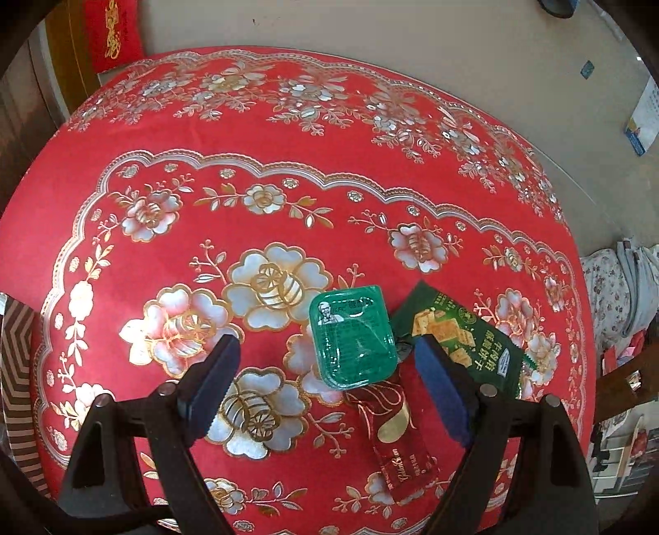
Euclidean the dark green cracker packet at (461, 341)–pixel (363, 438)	8.1 centimeters
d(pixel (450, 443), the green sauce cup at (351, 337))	11.0 centimeters
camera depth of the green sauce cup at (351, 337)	12.9 centimeters
